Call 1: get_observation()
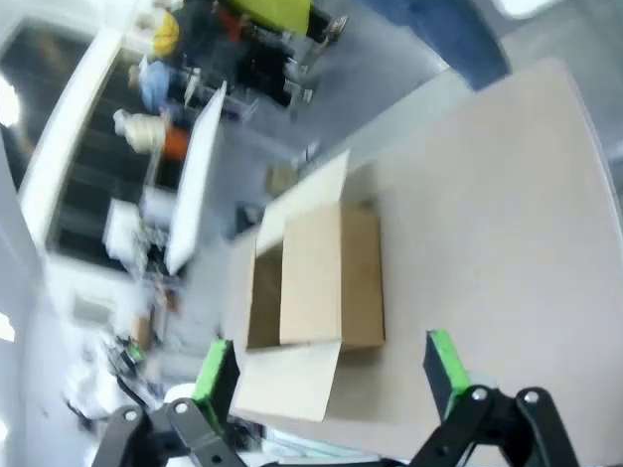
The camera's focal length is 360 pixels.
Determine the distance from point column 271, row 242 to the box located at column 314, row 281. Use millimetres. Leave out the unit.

242

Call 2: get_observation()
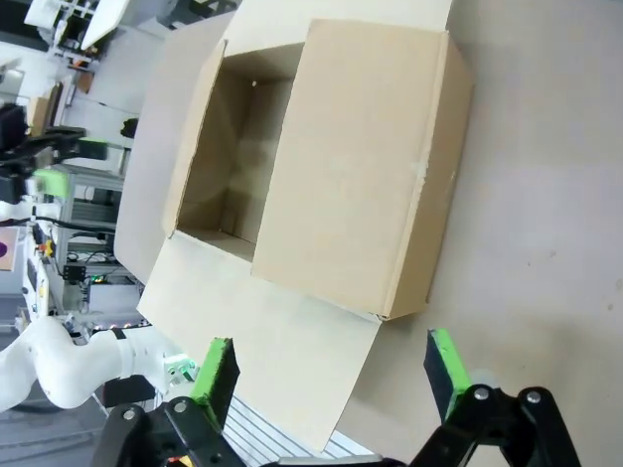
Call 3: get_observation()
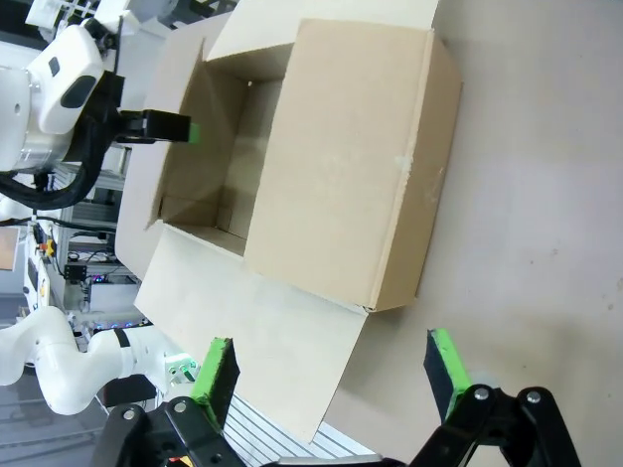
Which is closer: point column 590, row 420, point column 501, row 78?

point column 590, row 420

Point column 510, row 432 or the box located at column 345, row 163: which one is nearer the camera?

point column 510, row 432

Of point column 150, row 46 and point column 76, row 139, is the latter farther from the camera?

no

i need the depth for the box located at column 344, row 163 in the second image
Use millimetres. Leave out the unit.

282

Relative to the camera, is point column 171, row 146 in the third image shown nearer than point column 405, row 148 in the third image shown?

no

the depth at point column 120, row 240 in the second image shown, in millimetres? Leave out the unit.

800

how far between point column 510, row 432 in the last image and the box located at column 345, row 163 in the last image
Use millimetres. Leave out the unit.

226

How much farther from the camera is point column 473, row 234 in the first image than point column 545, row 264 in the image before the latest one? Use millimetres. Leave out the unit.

214

